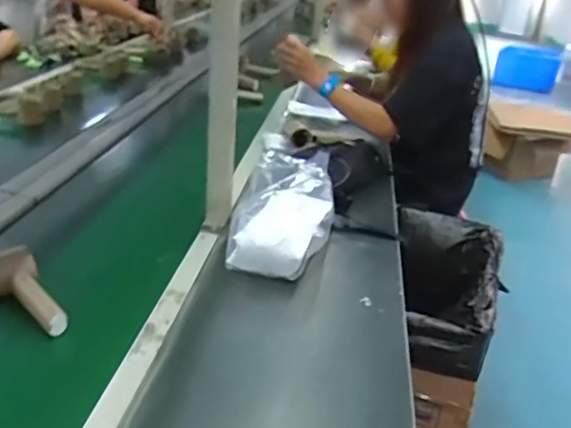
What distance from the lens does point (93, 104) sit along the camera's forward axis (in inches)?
68.47

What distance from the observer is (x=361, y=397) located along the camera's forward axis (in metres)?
0.717

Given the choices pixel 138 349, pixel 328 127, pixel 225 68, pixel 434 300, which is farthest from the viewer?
pixel 328 127

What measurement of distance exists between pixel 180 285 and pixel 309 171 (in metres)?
0.326

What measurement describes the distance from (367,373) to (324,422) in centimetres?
11.2

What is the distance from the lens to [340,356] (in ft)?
2.506

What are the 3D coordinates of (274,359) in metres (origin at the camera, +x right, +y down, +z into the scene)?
(-0.013, 0.181, 0.720)

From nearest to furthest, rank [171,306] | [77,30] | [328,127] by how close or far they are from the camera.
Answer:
[171,306]
[328,127]
[77,30]

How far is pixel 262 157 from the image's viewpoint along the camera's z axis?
3.623 feet

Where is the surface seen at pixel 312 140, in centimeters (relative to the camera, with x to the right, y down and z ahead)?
(5.9, -16.0, 126.2)

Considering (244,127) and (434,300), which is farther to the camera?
(244,127)

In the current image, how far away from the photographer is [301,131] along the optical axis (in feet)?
4.225

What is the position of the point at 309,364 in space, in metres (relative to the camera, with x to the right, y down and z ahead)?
(0.031, 0.190, 0.737)

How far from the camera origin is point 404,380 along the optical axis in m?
0.753

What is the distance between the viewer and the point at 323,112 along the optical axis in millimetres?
1576

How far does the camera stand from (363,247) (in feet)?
3.287

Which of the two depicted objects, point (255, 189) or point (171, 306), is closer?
point (171, 306)

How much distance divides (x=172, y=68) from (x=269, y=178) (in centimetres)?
110.5

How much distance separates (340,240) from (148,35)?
1.427 meters

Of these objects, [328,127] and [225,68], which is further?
[328,127]

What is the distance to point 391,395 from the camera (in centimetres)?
73.1

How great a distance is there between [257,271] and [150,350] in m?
0.220

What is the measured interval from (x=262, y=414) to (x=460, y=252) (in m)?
0.910
